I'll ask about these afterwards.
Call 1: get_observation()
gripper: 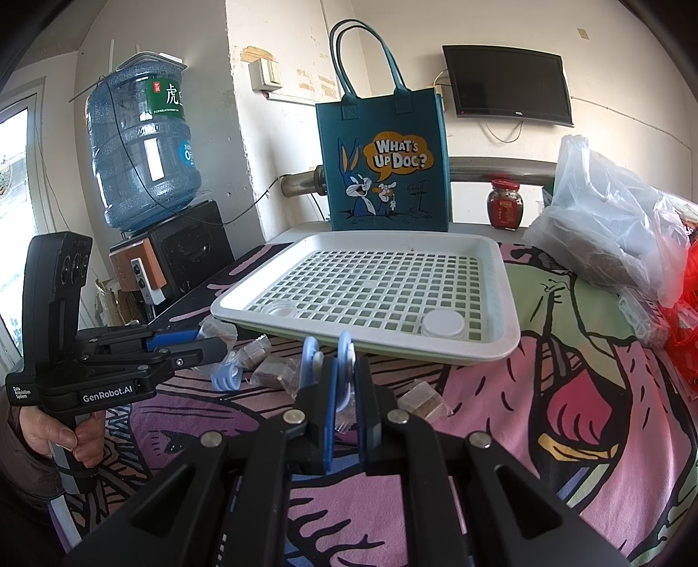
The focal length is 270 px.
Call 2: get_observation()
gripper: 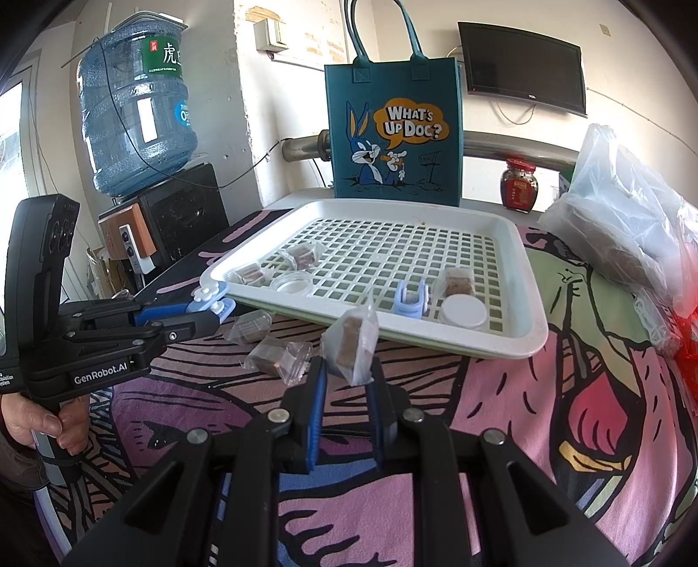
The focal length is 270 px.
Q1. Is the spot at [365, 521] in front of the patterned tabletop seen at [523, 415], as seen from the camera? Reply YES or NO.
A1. YES

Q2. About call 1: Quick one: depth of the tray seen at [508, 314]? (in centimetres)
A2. About 19.3 centimeters

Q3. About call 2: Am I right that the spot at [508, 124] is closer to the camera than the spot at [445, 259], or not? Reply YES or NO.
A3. NO

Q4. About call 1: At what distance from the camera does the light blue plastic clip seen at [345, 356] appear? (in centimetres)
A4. About 12.1 centimeters

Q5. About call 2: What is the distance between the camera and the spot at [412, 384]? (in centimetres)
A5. About 17.0 centimeters

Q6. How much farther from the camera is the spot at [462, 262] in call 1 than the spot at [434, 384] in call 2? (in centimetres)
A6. 17.1 centimeters

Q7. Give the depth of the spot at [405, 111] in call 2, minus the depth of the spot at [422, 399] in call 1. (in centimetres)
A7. 23.4 centimeters

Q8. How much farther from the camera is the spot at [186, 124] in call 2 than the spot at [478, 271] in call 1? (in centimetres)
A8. 8.4 centimeters

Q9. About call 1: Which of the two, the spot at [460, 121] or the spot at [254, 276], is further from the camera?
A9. The spot at [460, 121]

